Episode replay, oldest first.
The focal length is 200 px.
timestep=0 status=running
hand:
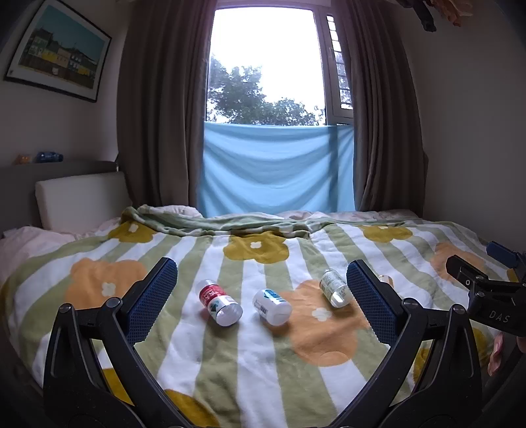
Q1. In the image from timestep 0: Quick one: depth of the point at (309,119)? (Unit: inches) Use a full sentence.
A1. The point at (309,119) lies at roughly 52.1 in from the camera.

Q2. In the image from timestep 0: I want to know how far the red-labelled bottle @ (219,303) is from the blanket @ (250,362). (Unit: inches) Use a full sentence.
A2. The distance from the red-labelled bottle @ (219,303) to the blanket @ (250,362) is 5.5 in.

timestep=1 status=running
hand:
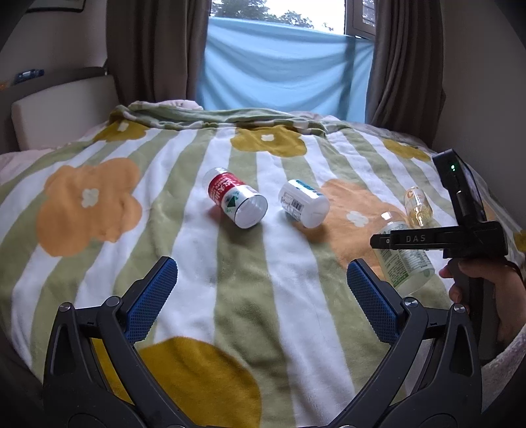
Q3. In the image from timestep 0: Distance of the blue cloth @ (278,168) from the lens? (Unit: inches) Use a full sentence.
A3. From where the picture was taken, the blue cloth @ (278,168) is about 51.8 in away.

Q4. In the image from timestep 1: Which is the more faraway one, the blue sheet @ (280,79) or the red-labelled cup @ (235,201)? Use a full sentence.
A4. Between the blue sheet @ (280,79) and the red-labelled cup @ (235,201), the object deeper in the scene is the blue sheet.

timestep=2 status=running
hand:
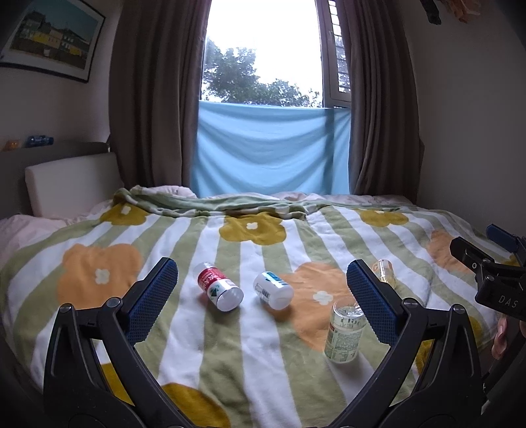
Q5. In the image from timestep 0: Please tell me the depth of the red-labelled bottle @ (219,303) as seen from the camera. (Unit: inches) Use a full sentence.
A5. The camera sees the red-labelled bottle @ (219,303) at a depth of 14.4 in.

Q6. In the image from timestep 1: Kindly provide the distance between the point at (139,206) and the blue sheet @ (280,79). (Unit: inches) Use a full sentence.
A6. distance from the point at (139,206) to the blue sheet @ (280,79) is roughly 41.9 in

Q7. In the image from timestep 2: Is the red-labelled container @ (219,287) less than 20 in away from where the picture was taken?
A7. yes

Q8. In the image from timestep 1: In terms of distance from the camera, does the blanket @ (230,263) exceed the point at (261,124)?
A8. no

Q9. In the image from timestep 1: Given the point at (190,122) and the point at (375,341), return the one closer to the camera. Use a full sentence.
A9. Out of the point at (190,122) and the point at (375,341), closest to the camera is the point at (375,341).

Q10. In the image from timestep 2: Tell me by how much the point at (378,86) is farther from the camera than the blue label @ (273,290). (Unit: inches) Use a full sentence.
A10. The front-to-back separation from the blue label @ (273,290) back to the point at (378,86) is 25.0 in.

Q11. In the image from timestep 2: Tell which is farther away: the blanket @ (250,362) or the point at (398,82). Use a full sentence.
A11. Of the blanket @ (250,362) and the point at (398,82), the one sitting further away is the point at (398,82).

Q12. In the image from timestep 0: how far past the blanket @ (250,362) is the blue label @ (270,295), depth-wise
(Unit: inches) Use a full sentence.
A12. The distance from the camera to the blue label @ (270,295) minus the distance to the blanket @ (250,362) comes out to 5.2 in.

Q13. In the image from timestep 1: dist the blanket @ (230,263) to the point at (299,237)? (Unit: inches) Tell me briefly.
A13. Straight-line distance, the blanket @ (230,263) to the point at (299,237): 4.4 in.

